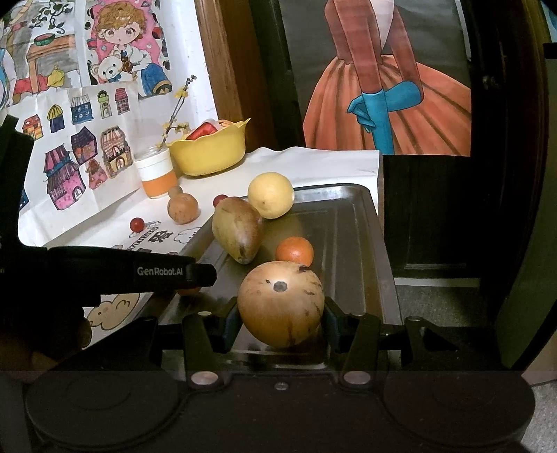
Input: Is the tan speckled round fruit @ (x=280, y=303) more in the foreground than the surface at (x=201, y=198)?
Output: yep
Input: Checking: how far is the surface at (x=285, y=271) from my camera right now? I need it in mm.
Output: around 125 mm
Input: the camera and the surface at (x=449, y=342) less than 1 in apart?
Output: nope
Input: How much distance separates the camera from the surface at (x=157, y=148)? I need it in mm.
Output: around 494 mm
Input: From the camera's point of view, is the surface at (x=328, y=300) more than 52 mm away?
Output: yep
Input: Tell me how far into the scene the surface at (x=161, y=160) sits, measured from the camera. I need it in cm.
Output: around 48.7 cm
